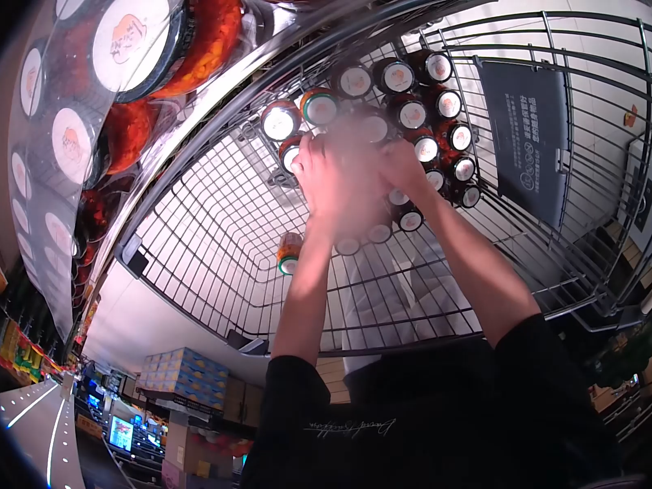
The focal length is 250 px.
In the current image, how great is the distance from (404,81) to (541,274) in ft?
1.393

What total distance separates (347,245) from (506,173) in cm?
36.7

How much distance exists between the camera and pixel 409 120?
1.251 feet

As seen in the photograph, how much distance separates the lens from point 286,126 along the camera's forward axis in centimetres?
37.1

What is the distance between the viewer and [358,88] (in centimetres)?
33.6

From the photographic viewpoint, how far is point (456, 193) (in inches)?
19.74

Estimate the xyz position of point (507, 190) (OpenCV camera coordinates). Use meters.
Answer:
(0.343, -0.101, 0.377)

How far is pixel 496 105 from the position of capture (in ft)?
0.901

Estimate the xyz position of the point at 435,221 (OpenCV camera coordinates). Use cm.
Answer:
(14.8, -3.1, 31.7)

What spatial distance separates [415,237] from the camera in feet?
1.727

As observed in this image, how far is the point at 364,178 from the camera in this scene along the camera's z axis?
21.18 inches

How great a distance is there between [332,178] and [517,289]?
0.315 meters

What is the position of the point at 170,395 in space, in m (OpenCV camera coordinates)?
(-2.096, 1.978, 2.380)

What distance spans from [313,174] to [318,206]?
0.171 feet

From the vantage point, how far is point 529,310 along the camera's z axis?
7.64 inches

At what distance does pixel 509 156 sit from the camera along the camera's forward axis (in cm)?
31.8

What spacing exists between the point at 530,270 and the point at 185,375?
356.2 centimetres
